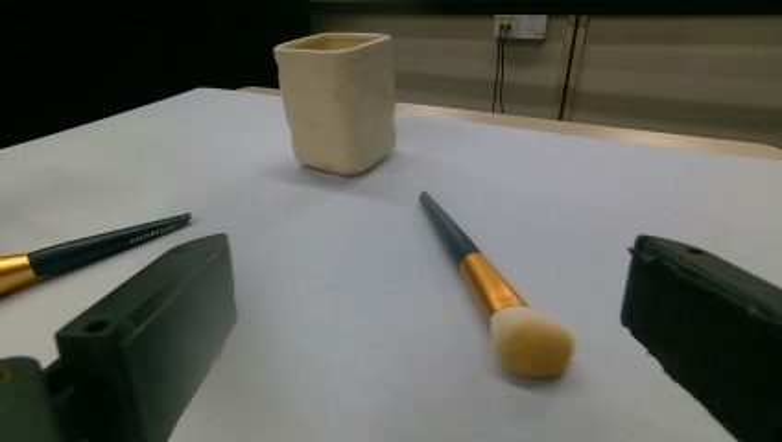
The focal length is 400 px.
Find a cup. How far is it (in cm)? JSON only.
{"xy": [334, 65], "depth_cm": 30.3}
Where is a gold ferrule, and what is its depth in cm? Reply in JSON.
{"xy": [495, 295], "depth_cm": 20.5}
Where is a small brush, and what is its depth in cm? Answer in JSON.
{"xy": [533, 341], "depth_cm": 17.4}
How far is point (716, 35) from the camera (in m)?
1.14
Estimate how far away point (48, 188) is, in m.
0.38
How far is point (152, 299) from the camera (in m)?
0.06
